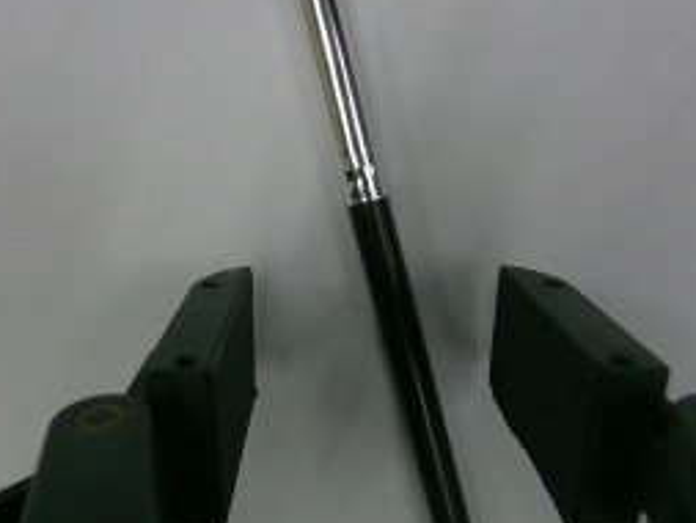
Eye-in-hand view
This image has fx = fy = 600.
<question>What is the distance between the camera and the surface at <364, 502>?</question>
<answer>0.118 meters or so.</answer>
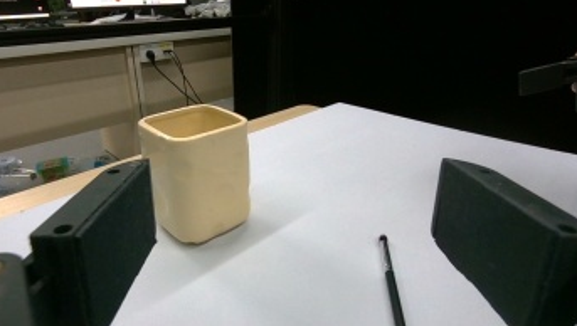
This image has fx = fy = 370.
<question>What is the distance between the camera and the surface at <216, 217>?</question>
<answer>0.327 meters or so.</answer>
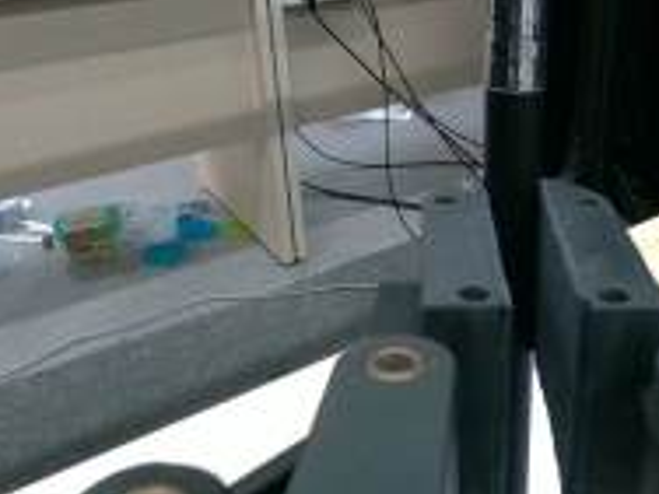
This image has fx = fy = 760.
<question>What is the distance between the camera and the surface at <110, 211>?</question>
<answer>1.931 meters or so.</answer>
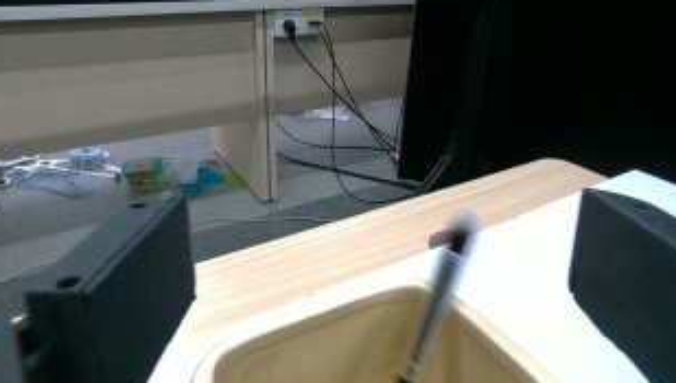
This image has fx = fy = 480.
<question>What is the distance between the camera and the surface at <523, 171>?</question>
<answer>0.533 meters or so.</answer>
